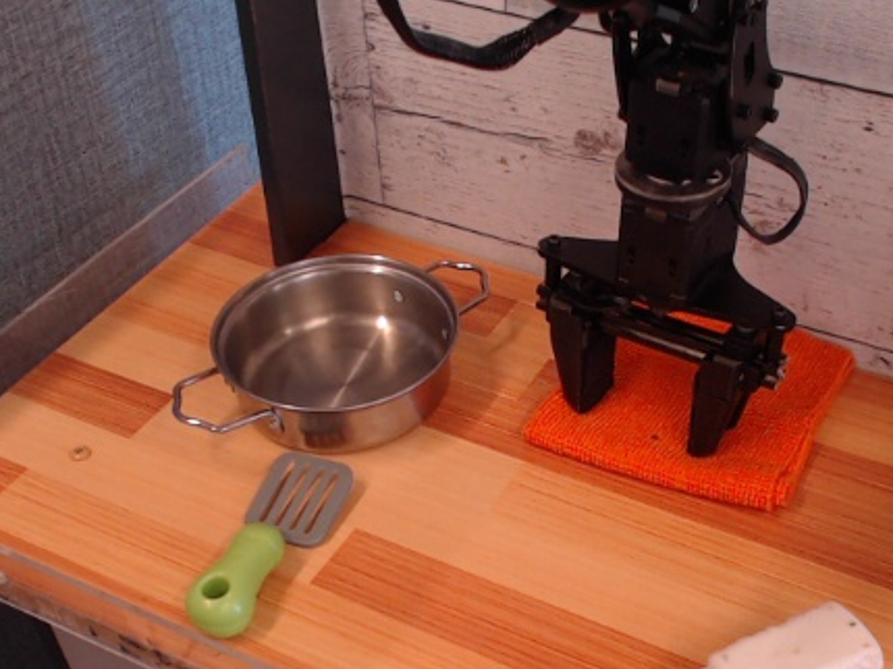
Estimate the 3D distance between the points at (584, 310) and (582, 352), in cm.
1.7
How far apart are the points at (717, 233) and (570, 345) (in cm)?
7.3
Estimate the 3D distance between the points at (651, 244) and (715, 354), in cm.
4.8
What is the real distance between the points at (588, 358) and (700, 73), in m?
0.124
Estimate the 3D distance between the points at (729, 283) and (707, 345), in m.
0.024
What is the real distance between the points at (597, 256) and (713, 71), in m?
0.087
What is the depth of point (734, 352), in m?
0.457
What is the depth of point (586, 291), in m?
0.483
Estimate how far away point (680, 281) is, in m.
0.448
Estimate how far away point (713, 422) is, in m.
0.474
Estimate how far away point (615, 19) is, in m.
0.402
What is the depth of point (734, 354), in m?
0.456
